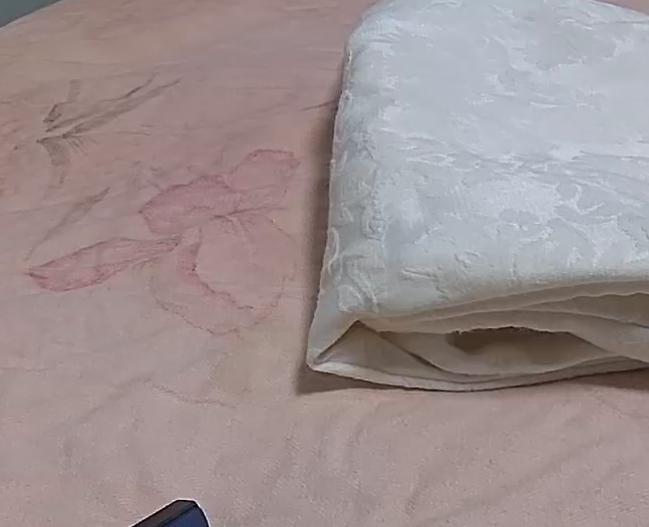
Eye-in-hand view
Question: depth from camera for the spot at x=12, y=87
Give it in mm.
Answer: Depth: 363 millimeters.

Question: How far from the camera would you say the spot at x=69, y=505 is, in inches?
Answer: About 5.8 inches.

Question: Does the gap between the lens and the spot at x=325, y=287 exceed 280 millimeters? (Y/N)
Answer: N

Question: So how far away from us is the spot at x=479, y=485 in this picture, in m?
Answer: Close to 0.145 meters.

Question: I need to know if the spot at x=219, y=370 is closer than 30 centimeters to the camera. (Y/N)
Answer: Y

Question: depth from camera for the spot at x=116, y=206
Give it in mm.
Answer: About 253 millimeters from the camera.

